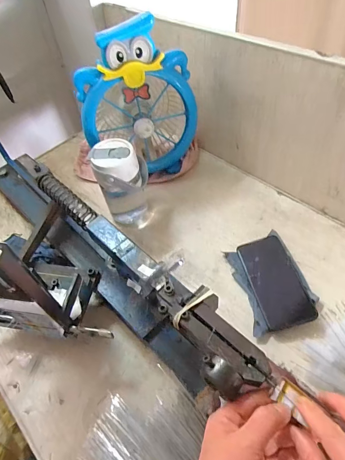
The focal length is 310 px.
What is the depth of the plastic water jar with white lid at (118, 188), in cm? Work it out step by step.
Opposite edges: (106, 139), (143, 226)
True size parallel to the image plane ≈ 18.3 cm
Size in pixels = √((143 - 106)² + (226 - 139)²) = 95 px
Depth = focal length · true size / size in pixels = 310 · 18.3 / 95 = 59.7 cm
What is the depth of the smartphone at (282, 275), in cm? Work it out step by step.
Opposite edges: (261, 238), (297, 325)
True size parallel to the image plane ≈ 15.7 cm
Size in pixels = √((297 - 261)² + (325 - 238)²) = 94 px
Depth = focal length · true size / size in pixels = 310 · 15.7 / 94 = 51.8 cm
